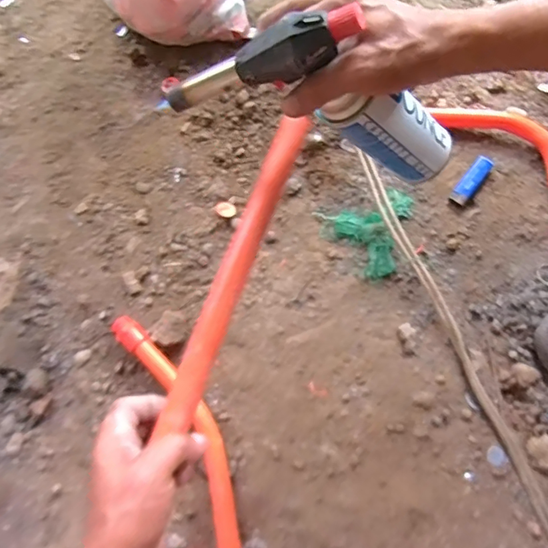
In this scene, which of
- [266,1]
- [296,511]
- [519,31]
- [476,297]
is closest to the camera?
[519,31]

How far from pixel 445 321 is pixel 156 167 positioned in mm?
498

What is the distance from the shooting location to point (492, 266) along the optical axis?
701 mm

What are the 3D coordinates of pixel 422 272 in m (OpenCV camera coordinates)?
(0.210, -0.002, 0.679)

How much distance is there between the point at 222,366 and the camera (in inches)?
26.84

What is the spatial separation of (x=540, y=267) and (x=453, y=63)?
45.9 cm

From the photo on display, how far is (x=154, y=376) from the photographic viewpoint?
673 millimetres

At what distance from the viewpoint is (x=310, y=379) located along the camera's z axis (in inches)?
26.26

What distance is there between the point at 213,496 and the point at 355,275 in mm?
361

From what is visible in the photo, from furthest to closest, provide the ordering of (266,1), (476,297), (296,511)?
(266,1), (476,297), (296,511)

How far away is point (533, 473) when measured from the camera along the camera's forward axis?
62.2cm

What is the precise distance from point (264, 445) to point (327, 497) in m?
0.103

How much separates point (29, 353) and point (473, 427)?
63.2 centimetres

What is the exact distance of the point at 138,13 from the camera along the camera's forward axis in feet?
2.312

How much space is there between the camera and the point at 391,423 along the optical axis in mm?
640

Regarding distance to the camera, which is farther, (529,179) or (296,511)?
(529,179)

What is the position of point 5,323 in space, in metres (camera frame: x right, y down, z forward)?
(-0.396, 0.072, 0.705)

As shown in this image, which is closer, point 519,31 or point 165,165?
point 519,31

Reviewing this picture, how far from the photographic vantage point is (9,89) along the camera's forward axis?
2.636 feet

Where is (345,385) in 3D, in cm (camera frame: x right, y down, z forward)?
(9.8, 15.5, 66.4)

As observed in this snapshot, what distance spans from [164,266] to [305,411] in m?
0.296

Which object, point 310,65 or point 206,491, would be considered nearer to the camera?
point 310,65

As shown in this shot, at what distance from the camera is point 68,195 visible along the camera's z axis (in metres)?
0.747
